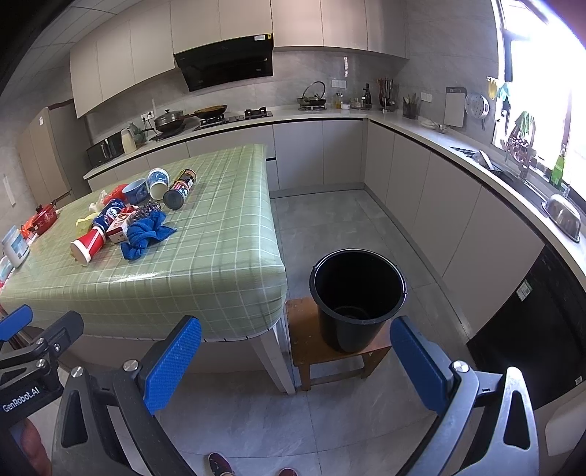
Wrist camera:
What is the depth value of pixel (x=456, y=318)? 1089 millimetres
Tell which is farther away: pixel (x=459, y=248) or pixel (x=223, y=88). pixel (x=223, y=88)
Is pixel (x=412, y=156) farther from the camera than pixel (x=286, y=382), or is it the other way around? pixel (x=412, y=156)
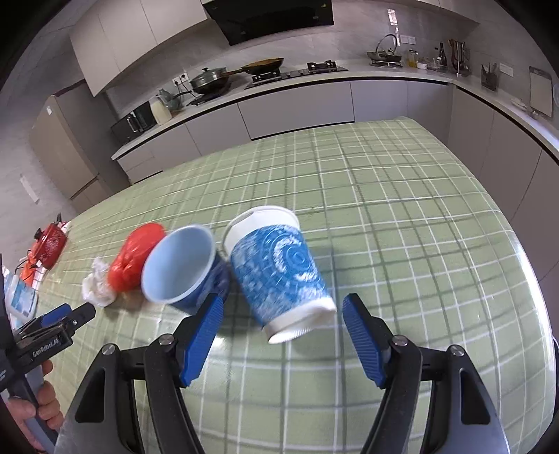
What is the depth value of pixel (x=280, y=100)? 1203 millimetres
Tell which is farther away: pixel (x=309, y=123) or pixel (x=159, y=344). pixel (x=309, y=123)
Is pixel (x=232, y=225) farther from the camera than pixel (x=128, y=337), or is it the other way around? pixel (x=128, y=337)
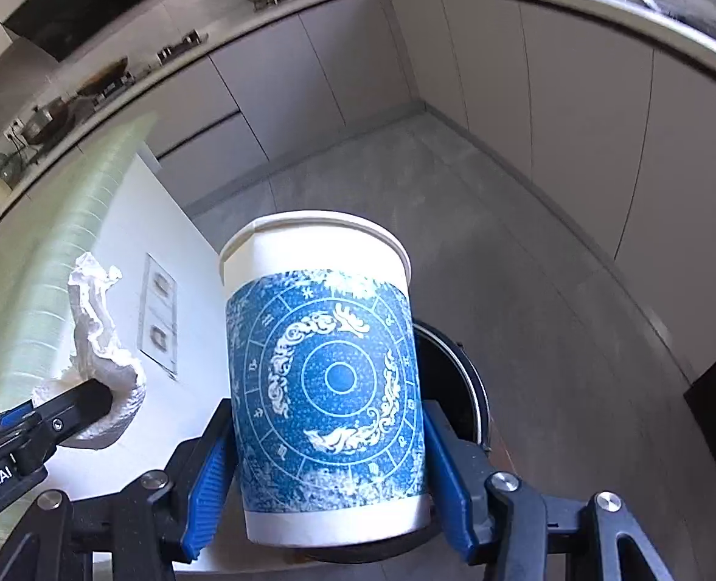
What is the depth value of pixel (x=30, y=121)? 1309 millimetres
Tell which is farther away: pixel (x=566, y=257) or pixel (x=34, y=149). pixel (x=34, y=149)
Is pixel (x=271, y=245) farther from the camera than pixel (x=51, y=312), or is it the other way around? pixel (x=51, y=312)
